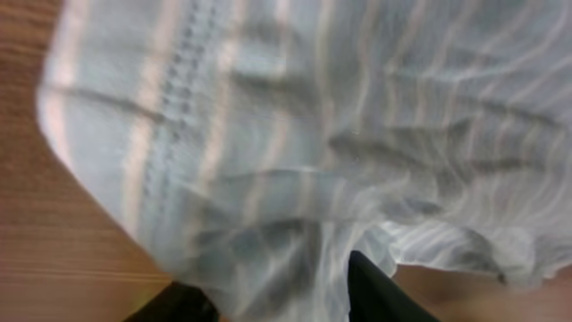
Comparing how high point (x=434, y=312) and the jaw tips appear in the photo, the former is lower.
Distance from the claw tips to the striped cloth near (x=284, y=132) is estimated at 0.044 m.
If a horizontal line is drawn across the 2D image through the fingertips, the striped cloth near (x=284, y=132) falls above it.
